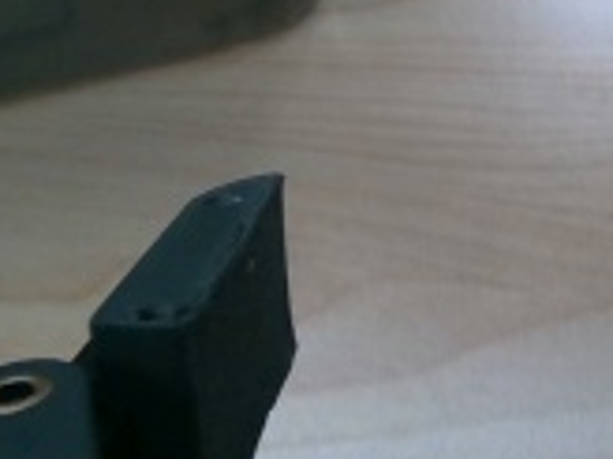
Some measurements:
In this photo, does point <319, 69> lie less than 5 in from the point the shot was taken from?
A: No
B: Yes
A
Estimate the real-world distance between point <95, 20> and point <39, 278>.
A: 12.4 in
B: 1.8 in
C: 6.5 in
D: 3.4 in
D
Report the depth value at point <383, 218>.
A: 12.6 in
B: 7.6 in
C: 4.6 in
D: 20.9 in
B
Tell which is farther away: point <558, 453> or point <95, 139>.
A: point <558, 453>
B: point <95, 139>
B
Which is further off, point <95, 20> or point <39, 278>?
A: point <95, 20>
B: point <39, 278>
A
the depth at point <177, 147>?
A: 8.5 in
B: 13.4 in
A
